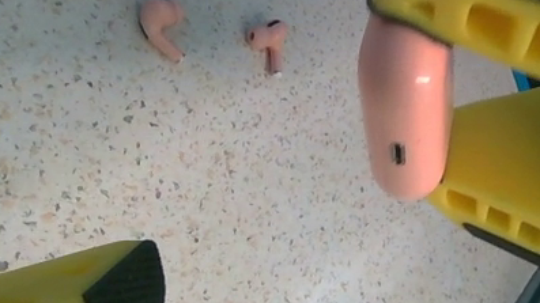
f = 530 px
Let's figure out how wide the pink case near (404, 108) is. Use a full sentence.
A gripper closing on the pink case near (404, 108) needs an opening of about 0.9 inches.
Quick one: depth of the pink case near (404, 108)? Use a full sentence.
In this image, the depth of the pink case near (404, 108) is roughly 4.8 inches.
